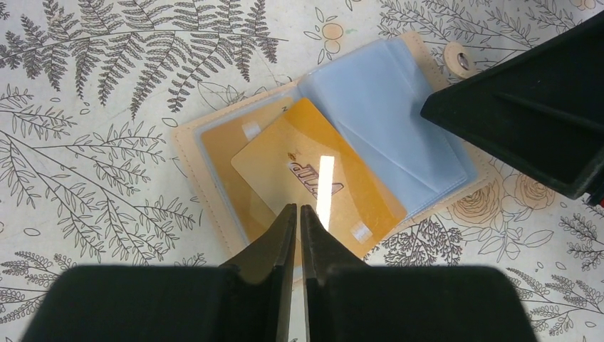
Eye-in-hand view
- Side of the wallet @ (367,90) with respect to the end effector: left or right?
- Right.
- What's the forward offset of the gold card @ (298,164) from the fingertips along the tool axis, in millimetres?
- 22 mm.
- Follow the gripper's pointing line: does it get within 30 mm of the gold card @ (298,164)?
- Yes.
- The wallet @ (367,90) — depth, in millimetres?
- 172 mm.
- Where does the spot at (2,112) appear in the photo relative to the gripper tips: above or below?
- Above.
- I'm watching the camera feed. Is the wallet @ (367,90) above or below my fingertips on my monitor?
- Above.
